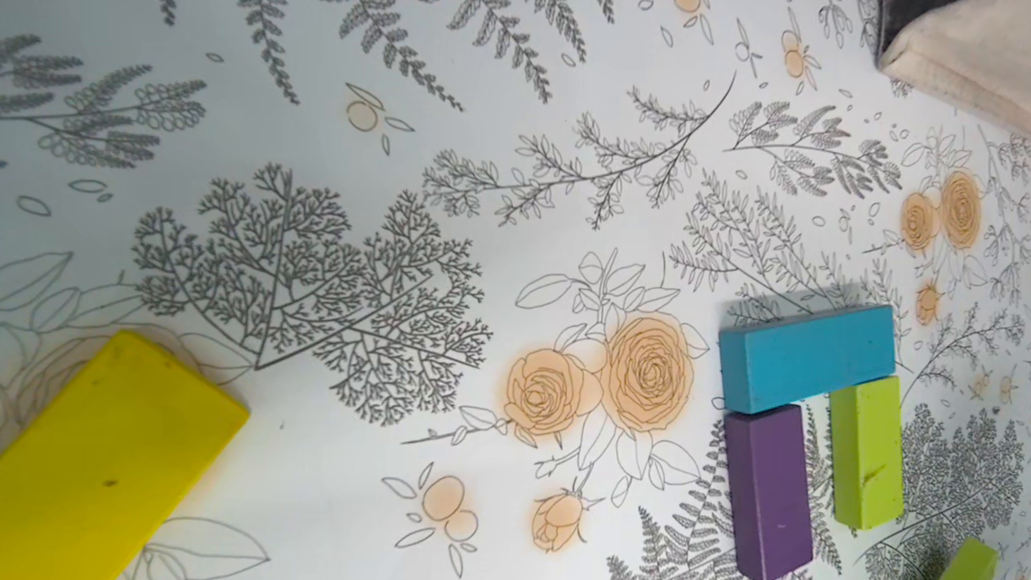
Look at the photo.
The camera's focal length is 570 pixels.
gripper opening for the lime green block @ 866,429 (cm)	3.2
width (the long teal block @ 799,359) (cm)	2.9
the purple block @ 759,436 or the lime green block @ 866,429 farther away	lime green block
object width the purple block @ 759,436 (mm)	32
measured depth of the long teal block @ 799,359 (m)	0.222
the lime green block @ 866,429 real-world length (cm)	5.9
